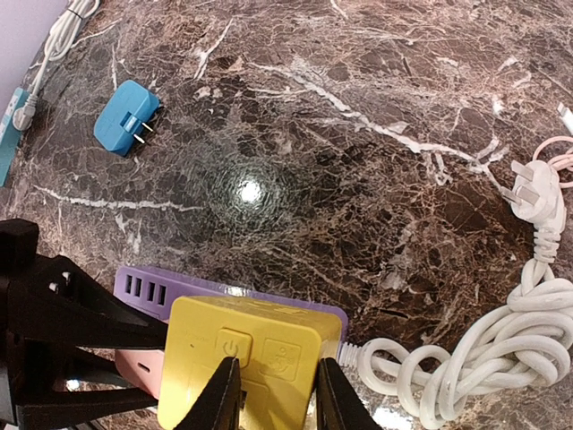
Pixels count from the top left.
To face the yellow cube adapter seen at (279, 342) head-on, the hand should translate 0 cm to the right and 1 cm up.
